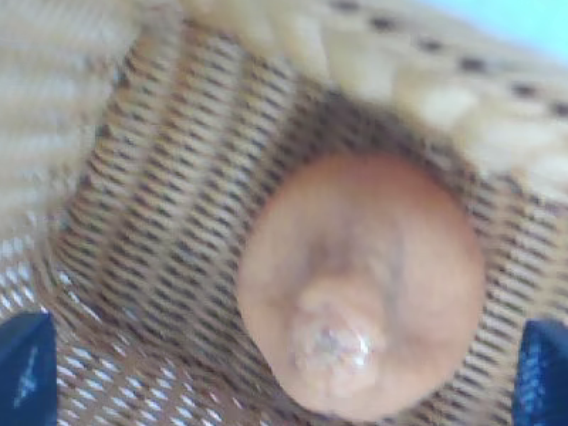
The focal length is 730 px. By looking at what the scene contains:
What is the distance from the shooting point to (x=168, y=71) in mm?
274

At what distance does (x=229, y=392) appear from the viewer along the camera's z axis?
0.956 feet

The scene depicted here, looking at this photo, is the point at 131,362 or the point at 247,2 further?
the point at 131,362

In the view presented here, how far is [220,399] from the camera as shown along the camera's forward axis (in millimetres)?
290

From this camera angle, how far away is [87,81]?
0.888 feet

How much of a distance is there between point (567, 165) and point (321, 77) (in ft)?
0.287

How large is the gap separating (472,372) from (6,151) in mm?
186

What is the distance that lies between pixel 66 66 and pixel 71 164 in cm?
4.1

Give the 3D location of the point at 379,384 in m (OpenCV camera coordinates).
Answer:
(0.028, 0.050, 0.216)

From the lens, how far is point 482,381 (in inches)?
10.74

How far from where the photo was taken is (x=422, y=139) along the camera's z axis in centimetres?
26.0

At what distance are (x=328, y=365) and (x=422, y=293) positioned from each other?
35 millimetres

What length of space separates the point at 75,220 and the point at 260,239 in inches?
3.54

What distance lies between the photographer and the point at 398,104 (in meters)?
0.236

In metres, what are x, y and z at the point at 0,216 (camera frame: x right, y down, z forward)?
(-0.105, 0.001, 0.272)

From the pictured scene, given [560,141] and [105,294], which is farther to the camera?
[105,294]

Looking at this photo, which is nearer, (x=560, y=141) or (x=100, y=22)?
(x=560, y=141)

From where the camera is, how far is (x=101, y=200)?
0.287 metres

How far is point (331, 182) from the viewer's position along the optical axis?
0.767 feet

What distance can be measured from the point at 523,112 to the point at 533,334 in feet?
0.267

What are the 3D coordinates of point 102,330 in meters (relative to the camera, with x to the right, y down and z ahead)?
(-0.073, 0.047, 0.297)
